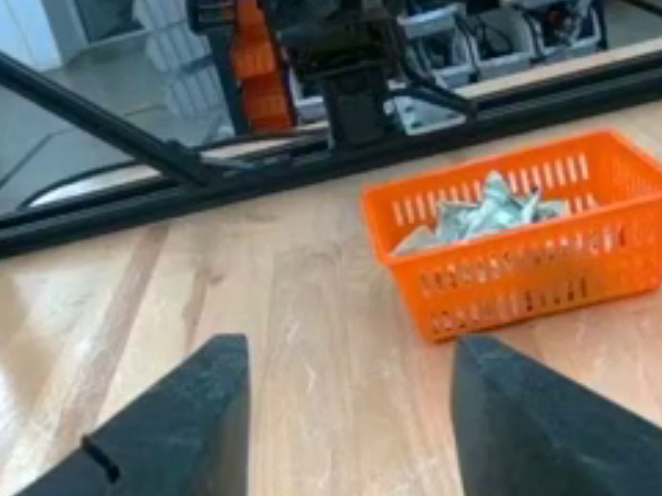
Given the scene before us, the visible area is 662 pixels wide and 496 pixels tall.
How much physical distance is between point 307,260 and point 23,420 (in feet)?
0.696

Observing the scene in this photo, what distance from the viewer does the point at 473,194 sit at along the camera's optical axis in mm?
537

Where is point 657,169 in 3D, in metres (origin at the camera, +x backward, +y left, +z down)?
(-0.464, -0.164, -0.040)

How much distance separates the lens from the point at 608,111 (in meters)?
0.730

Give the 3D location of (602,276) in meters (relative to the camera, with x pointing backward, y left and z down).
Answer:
(-0.454, -0.133, 0.014)

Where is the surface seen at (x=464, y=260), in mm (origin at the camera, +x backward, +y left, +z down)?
(-441, -64, 6)

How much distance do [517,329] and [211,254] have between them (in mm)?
271

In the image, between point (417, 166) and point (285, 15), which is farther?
point (417, 166)

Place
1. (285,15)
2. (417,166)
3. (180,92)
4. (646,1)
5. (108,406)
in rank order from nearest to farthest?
(108,406) → (285,15) → (417,166) → (180,92) → (646,1)

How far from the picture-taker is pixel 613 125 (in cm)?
69.7

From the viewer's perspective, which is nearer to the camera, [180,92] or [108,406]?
[108,406]

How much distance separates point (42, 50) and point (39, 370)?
486.8 cm

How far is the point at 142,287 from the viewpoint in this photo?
630mm

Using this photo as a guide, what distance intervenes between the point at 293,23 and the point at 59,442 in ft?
0.928

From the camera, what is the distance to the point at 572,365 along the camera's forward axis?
42.5 cm

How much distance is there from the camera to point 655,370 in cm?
40.7

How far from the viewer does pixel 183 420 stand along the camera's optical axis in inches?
3.15

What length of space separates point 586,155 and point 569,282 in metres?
0.110

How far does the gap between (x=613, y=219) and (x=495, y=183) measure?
97mm

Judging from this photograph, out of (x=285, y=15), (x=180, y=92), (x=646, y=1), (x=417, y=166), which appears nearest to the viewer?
(x=285, y=15)

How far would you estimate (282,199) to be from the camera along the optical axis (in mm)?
732

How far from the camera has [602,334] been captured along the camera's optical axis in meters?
0.441

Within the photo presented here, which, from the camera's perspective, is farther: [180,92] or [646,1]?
[646,1]
